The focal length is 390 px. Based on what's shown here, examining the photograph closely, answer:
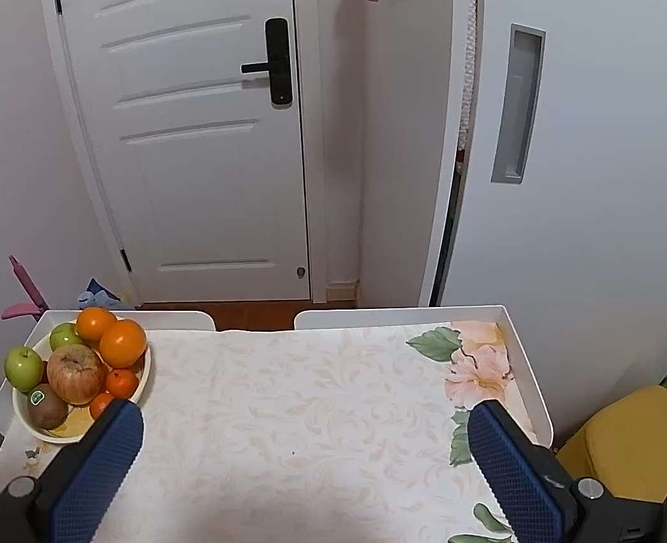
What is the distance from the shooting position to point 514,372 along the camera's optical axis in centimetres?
42.1

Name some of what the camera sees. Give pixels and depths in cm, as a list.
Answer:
- floral tablecloth [301,464]: 34.6 cm

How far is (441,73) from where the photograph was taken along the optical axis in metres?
0.395

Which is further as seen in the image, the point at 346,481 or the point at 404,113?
the point at 404,113

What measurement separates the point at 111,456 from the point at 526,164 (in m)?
0.500

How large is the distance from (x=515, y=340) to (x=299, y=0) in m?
1.028

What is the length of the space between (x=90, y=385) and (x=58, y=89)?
3.808 ft

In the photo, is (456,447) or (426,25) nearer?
(456,447)

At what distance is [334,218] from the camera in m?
1.383

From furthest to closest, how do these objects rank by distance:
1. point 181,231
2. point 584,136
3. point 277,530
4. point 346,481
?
point 181,231 → point 584,136 → point 346,481 → point 277,530

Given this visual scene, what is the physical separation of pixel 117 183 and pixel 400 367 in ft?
4.062

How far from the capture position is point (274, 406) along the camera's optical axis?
1.311 feet

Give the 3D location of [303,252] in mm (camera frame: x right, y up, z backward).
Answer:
(-113, 71, -1474)

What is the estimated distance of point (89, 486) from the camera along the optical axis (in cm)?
6.6

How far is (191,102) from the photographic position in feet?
3.552

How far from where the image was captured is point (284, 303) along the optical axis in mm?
1613

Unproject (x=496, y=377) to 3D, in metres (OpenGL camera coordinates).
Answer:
(0.197, -0.123, -0.423)

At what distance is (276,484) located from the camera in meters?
0.327
